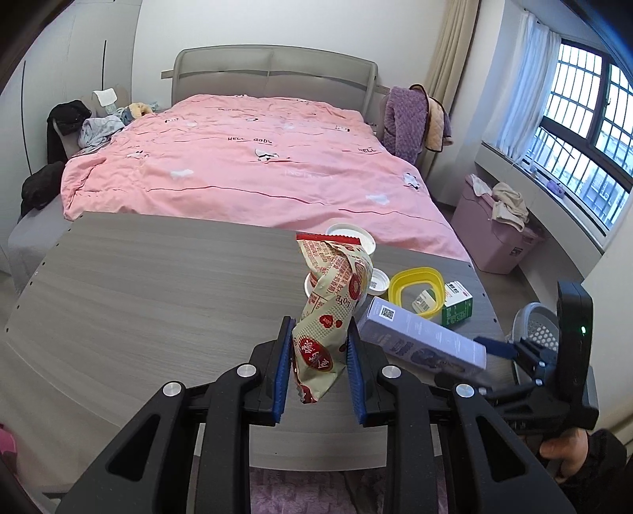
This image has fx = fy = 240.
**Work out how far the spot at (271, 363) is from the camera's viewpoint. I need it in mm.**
Roughly 83 mm

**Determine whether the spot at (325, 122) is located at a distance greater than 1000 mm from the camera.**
Yes

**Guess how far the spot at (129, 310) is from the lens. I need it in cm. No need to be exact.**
Roughly 22 cm

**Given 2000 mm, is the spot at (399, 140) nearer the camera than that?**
Yes

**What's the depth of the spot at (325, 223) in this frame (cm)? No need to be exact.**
Roughly 56 cm

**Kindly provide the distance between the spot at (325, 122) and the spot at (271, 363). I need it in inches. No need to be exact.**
Roughly 66 in

